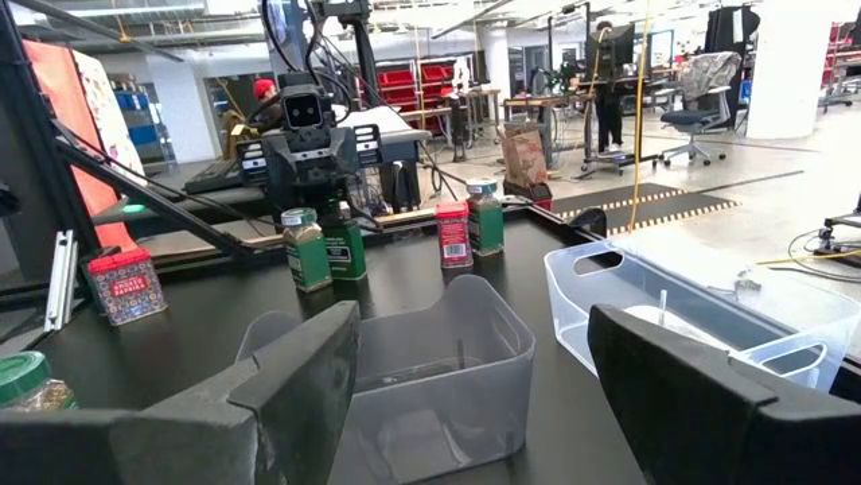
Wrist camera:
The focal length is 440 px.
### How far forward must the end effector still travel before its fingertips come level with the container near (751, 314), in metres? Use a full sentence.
Moving straight along its axis, the tool tip reaches the level of the container near (751, 314) after 0.249 metres.

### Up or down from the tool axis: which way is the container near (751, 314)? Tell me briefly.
Shift down.

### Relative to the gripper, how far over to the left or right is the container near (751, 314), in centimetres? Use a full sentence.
The left-right offset of the container near (751, 314) with respect to the end effector is 27.2 centimetres to the right.

